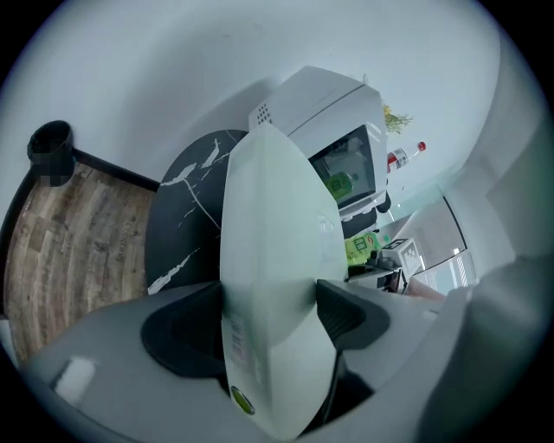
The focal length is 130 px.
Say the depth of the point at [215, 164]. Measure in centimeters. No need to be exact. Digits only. 19
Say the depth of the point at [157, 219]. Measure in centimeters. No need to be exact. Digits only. 10
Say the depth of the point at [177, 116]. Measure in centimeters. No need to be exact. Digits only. 34
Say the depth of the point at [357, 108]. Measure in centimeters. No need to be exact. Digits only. 13
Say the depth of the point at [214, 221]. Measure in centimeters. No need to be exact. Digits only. 15
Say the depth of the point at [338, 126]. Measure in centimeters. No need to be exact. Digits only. 16
